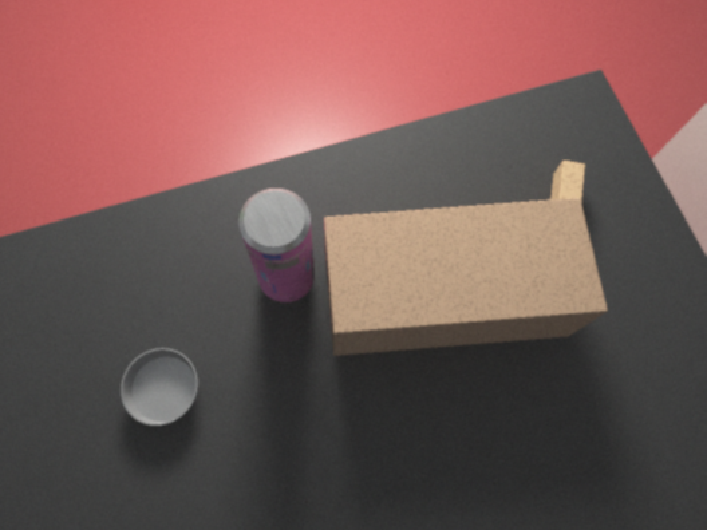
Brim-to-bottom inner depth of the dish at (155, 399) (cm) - 1.6cm
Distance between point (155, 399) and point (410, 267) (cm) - 24.9cm
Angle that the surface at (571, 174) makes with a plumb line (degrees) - 90 deg
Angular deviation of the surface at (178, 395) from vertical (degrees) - 90 deg
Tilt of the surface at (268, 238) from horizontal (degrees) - 2 deg
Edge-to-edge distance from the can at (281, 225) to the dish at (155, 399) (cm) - 8.9cm
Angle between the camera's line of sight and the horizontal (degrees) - 70 deg
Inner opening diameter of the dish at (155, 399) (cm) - 6.3cm
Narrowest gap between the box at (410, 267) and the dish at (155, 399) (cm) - 11.9cm
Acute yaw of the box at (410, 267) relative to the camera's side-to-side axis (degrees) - 5 deg
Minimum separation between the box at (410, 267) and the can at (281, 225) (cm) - 1.1cm
